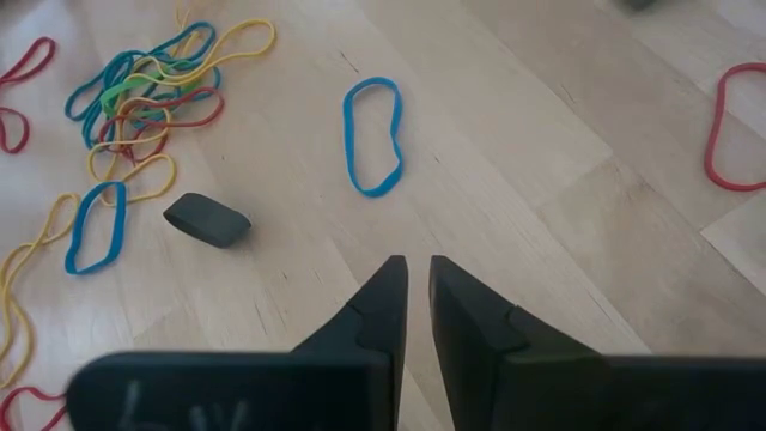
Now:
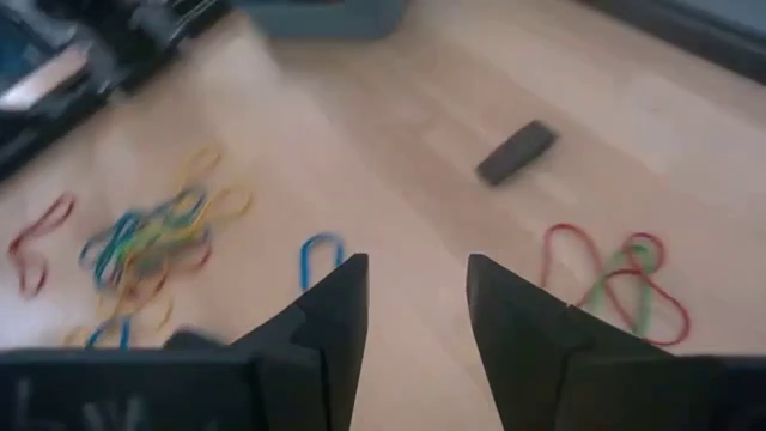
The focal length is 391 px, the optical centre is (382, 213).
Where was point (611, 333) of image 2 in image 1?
on the gripper
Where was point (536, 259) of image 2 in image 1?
[700, 117]
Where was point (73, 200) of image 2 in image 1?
[54, 43]
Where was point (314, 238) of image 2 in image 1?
[364, 85]
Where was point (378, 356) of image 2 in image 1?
[451, 239]
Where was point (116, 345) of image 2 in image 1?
[112, 216]
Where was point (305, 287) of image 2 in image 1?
[350, 149]
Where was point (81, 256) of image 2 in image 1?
[68, 107]
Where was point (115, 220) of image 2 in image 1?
[105, 64]
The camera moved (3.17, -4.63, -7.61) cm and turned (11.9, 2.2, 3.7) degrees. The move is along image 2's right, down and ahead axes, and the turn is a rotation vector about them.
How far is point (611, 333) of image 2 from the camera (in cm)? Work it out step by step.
In image 1: it moves with the camera, so can't triangulate
Depth: about 6.4 cm
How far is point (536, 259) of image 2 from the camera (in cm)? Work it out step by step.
In image 1: (700, 117)
Lens distortion: small
Without the rotation = (700, 117) rotated by (-11.9, -2.2, -3.7) degrees = (662, 183)
Shift in x = 662 - 536 = 126 px
Pixels from centre = 662 - 382 = 280 px
Depth = (focal length * move right - pixels from centre * move ahead) / shift = (391 * 3.17 - 280 * (-7.61)) / 126 = (1239.47 - (-2130.8)) / 126 = 3370.27 / 126 = 26.7 cm
